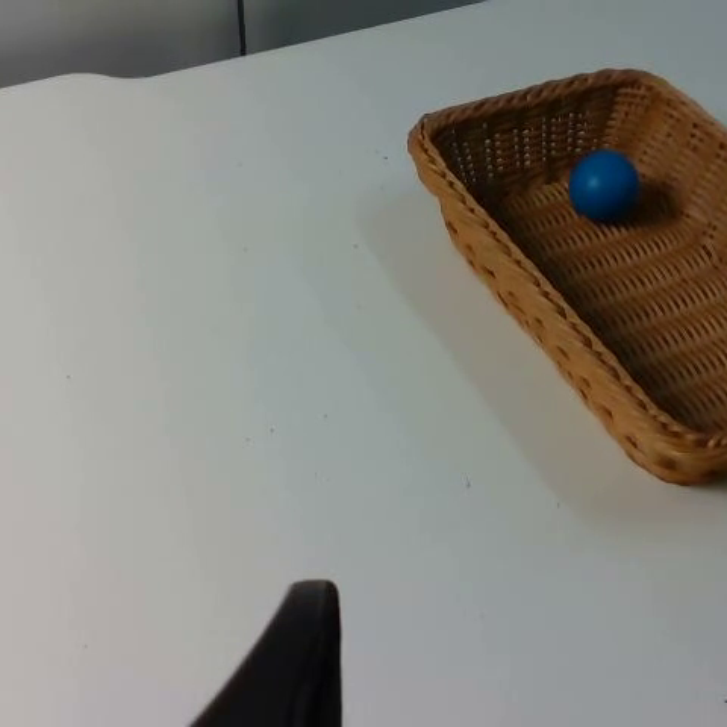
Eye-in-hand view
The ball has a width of 0.047m.
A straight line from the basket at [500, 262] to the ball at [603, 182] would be 0.126m long.
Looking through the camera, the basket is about 0.536m away.
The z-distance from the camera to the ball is 0.614m.
